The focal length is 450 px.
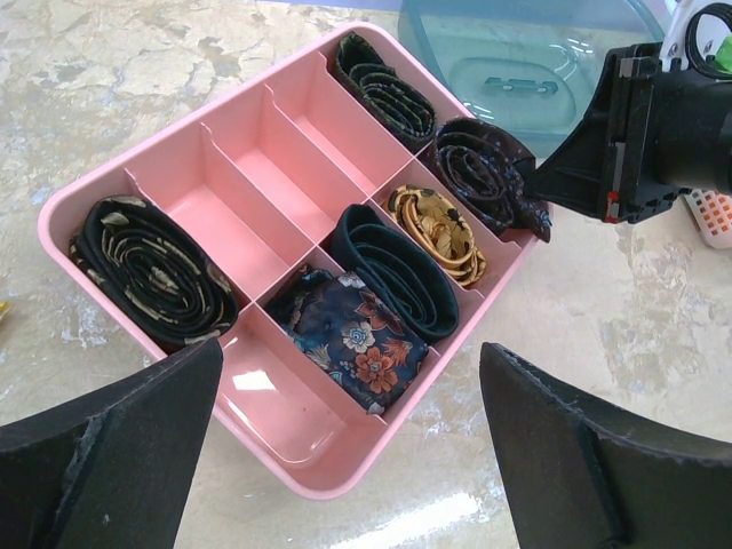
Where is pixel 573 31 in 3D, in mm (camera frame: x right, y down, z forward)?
(269, -332, 593)

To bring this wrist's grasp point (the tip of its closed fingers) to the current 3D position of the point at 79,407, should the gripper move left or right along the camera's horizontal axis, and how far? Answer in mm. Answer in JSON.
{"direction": "left", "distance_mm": 50}

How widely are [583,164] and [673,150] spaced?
6.0 cm

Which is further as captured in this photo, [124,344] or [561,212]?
[561,212]

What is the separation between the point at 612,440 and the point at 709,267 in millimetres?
619

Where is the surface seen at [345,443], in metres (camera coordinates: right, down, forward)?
(-0.019, 0.115, 0.311)

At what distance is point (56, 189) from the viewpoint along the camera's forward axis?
12.93 inches

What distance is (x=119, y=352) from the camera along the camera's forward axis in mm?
307

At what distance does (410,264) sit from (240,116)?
6.63 inches

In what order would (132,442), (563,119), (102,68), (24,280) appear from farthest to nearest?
1. (563,119)
2. (102,68)
3. (24,280)
4. (132,442)

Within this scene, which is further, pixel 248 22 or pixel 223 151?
pixel 248 22

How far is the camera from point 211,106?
0.975ft

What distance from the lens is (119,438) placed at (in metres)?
0.088

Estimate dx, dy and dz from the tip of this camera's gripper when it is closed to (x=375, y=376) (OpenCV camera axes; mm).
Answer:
(10, 38, 133)

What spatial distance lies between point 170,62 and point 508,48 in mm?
398

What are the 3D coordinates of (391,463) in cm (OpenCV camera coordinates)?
(1.4, 14.4, 34.4)

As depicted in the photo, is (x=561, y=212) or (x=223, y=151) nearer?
(x=223, y=151)

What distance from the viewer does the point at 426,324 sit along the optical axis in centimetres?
31.4

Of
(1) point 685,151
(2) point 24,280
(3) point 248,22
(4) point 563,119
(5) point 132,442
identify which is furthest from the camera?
(4) point 563,119

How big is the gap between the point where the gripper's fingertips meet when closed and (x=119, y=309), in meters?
0.171

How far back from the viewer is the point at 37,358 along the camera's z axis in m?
0.290

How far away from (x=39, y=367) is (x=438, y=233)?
29.2 centimetres

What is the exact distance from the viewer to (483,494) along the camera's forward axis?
0.361 meters

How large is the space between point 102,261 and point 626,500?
275 mm

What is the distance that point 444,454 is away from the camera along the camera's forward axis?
36.1 cm

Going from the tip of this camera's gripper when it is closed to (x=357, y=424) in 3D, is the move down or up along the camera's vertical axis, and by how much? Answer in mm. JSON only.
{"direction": "down", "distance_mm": 78}

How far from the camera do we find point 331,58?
36.6cm
